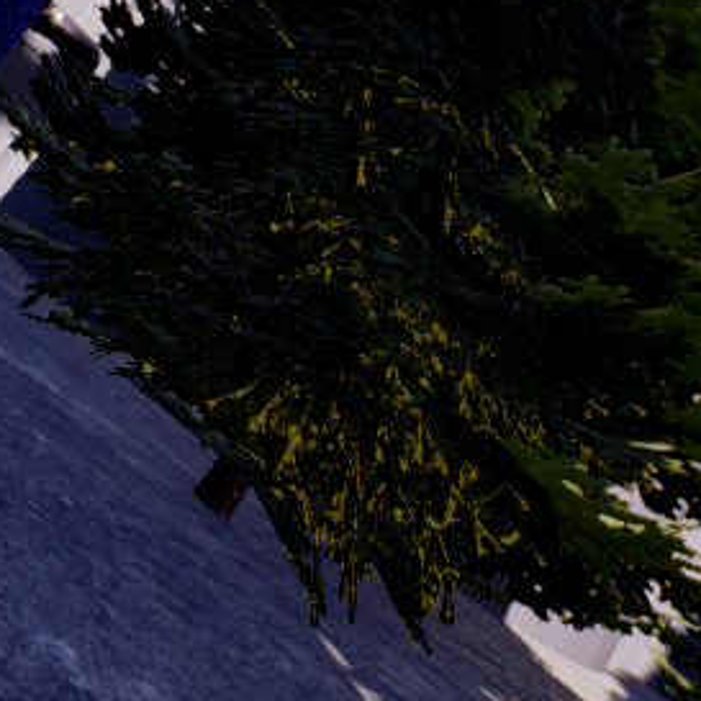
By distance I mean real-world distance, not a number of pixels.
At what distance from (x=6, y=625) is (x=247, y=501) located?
18.8ft

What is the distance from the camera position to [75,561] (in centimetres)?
422

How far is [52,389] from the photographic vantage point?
24.4 feet

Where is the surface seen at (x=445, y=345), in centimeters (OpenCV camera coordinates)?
(74, -9, 647)

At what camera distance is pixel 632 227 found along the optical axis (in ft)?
16.6

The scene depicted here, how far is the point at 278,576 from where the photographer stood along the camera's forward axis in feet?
22.4

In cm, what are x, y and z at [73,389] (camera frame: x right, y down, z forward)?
(-263, 28, 809)

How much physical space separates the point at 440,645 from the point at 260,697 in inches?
192

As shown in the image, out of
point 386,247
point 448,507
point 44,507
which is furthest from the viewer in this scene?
point 386,247

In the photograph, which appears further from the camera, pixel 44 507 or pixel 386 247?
pixel 386 247

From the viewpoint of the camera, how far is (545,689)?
435 inches

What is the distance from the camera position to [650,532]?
516 cm

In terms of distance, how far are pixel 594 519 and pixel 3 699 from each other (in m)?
3.65

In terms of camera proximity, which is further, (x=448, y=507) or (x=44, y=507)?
(x=448, y=507)

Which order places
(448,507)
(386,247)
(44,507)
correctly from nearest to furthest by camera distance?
(44,507)
(448,507)
(386,247)

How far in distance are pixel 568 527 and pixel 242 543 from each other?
268 cm

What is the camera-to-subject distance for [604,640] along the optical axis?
58.5 ft

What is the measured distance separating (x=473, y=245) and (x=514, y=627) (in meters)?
10.3

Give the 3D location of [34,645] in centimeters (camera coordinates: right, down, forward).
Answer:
(-112, 100, 323)

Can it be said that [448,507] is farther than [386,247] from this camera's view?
No

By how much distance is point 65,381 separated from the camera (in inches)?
322

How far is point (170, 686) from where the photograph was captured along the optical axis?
12.2 feet

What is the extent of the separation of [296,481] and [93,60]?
2491cm
